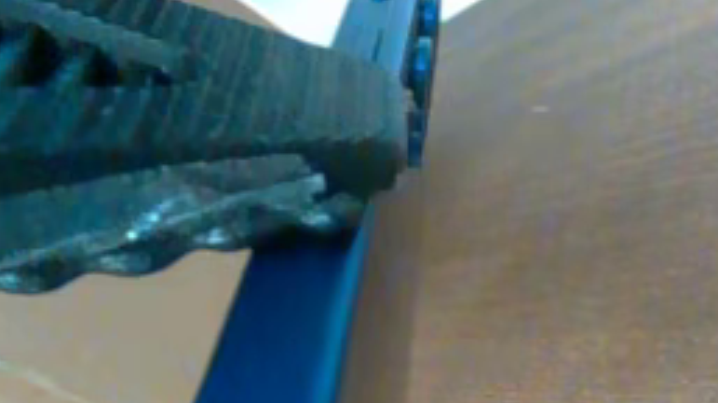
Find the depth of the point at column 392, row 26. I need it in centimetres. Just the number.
9.8
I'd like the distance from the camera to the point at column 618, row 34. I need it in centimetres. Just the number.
54.6
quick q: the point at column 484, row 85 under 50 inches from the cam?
Yes
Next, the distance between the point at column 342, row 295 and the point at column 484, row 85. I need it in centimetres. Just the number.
63.3
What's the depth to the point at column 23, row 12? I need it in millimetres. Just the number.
72
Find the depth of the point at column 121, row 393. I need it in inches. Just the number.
31.5
